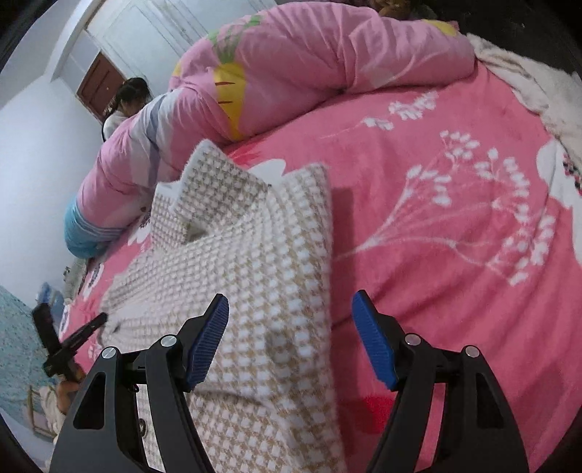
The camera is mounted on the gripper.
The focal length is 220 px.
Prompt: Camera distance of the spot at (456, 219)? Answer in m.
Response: ~0.141 m.

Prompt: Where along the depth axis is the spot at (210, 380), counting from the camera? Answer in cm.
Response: ~13.6 cm.

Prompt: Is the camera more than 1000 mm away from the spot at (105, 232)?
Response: No.

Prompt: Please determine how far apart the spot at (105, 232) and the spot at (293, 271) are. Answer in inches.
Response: ~30.1 in.

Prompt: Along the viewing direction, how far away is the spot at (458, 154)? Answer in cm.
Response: ~17.2 cm.

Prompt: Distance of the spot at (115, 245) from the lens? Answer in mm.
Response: ~649 mm.

